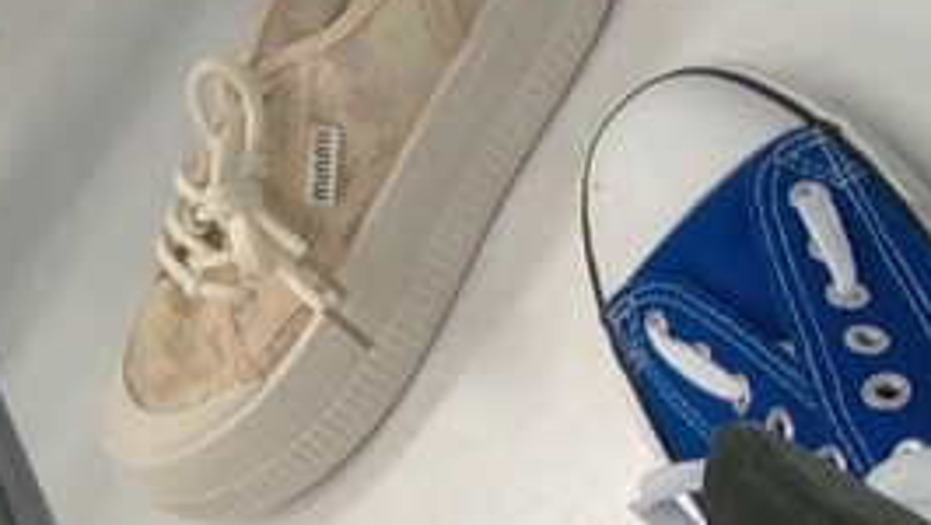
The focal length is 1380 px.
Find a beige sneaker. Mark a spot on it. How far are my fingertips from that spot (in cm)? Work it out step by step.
Where the fingertips would meet: at (311, 460), depth ≈ 14.9 cm
Beige sneaker: at (428, 26), depth ≈ 41.6 cm
Forward = object depth - fingertip depth = 41.6 - 14.9 = 26.7 cm
Right of the fingertips ≈ 2.9 cm
Down from the fingertips ≈ -9.5 cm
Total distance = √(forward² + right² + down²) = √(26.7² + 2.9² + (-9.5)²) = 28.5 cm
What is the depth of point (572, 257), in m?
0.425
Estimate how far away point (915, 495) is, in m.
0.250
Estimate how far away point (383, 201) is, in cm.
42.9
